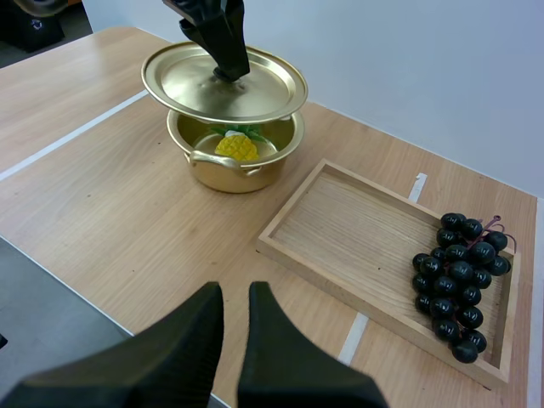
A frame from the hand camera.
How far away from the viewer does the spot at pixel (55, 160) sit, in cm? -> Relative to the camera, the spot at pixel (55, 160) sits at a depth of 43 cm.
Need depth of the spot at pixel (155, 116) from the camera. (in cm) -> The spot at pixel (155, 116) is at a depth of 51 cm.
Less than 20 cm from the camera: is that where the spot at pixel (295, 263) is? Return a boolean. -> false
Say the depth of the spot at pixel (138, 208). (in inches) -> The camera is separated from the spot at pixel (138, 208) by 15 in.
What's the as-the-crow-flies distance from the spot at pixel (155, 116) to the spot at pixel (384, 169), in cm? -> The straight-line distance between the spot at pixel (155, 116) and the spot at pixel (384, 169) is 35 cm.
